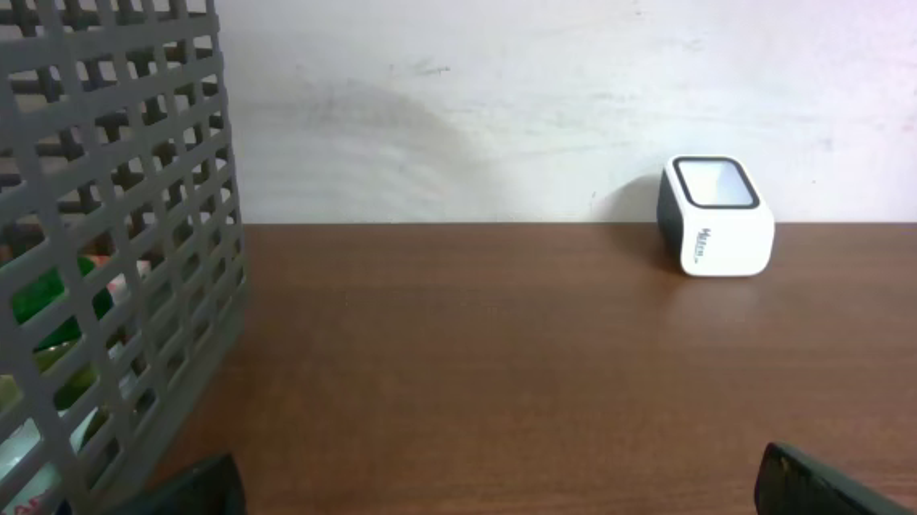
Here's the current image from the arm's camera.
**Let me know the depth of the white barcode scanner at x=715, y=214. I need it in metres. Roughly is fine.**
0.50

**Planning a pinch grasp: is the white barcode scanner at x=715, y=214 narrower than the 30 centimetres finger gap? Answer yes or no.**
yes

